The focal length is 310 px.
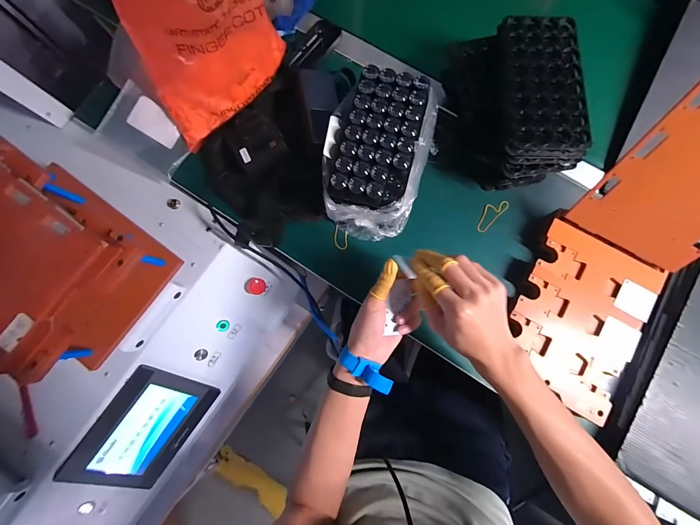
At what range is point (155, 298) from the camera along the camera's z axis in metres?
0.446

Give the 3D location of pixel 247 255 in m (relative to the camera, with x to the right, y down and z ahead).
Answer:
(-0.176, -0.012, 0.529)

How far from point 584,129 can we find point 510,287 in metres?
0.228

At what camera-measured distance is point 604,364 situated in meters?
0.420

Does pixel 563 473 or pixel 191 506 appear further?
pixel 191 506

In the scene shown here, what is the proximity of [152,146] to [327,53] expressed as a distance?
326mm

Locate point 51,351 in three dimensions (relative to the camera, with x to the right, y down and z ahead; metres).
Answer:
(-0.333, 0.099, 0.344)

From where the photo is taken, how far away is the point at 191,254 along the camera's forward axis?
19.73 inches

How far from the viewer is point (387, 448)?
0.516 meters

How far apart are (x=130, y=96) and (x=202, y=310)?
0.346m

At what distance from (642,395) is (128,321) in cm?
70.9

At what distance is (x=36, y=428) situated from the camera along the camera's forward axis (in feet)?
1.498

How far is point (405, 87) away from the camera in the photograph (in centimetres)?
41.7

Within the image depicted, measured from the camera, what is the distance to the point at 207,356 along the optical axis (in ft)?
1.751

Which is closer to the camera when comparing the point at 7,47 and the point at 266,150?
the point at 266,150

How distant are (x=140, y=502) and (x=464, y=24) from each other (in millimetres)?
1145

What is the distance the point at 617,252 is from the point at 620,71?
1.168ft

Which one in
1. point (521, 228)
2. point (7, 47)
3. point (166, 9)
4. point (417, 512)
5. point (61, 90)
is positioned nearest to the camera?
point (166, 9)

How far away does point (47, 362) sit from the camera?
34.6 cm

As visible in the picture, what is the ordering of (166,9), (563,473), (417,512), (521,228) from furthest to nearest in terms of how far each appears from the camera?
(521,228)
(417,512)
(166,9)
(563,473)

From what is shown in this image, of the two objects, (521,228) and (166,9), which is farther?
(521,228)

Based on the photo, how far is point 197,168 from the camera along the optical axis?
19.96 inches

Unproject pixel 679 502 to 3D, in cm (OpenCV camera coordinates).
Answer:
(41.0, 29.8, 38.4)
